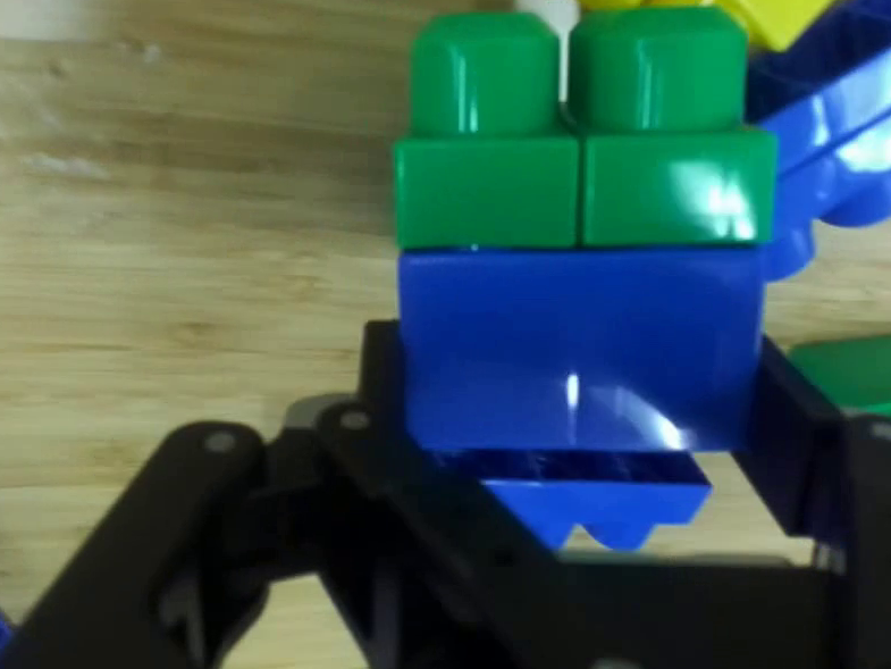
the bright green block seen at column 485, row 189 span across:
1.9 cm.
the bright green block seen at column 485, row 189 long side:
3.2 cm.
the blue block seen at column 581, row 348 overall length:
6.3 cm.
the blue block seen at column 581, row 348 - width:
3.8 cm.
